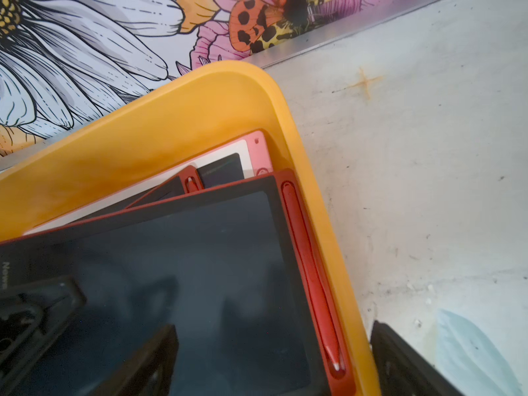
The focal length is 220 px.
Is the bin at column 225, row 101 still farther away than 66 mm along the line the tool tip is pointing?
Yep

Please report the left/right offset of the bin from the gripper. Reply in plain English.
Should be 39 mm left.

